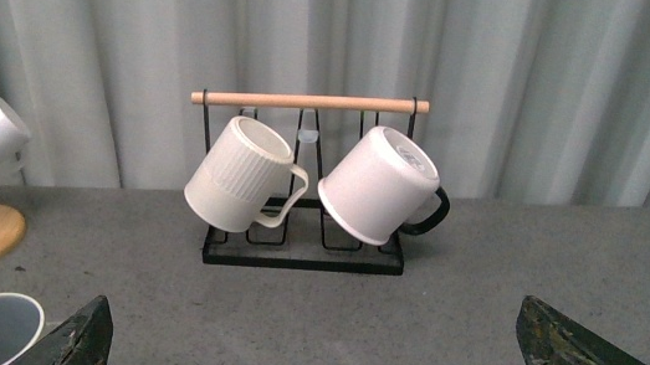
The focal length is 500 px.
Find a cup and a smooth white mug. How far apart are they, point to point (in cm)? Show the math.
Cup: at (247, 162), depth ≈ 47.2 cm
Smooth white mug: at (385, 176), depth ≈ 45.5 cm
Difference in the image plane ≈ 12.8 cm
Depth difference = 47.2 − 45.5 = 1.7 cm
Total distance = √(difference in the image plane² + depth difference²) = √(12.8² + 1.7²) = 12.9 cm
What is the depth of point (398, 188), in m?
0.455
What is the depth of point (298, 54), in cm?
60.2
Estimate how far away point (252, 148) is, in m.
0.466
